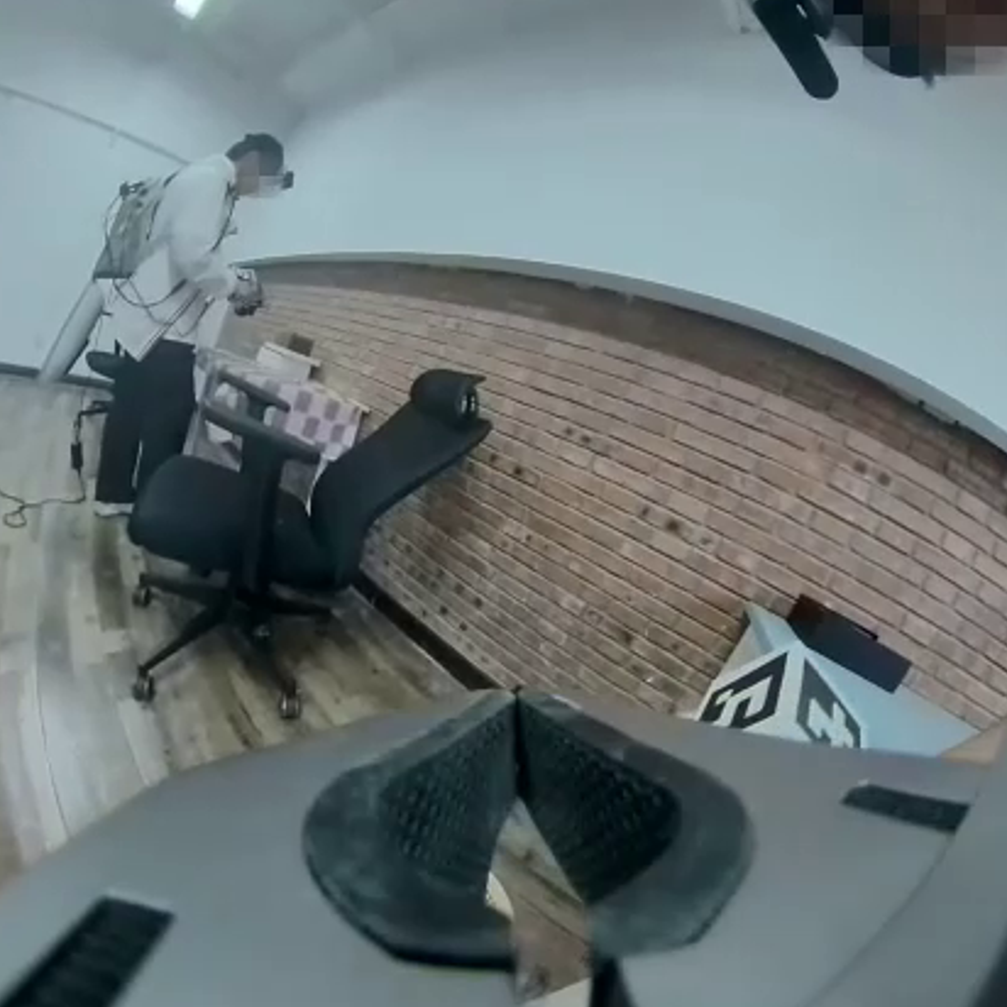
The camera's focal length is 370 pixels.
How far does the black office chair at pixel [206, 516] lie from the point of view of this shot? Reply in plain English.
I'd estimate 696 millimeters.
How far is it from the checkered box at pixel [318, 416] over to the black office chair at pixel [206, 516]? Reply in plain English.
Approximately 787 millimeters.
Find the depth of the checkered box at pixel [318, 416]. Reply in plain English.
Roughly 1377 millimeters from the viewpoint.
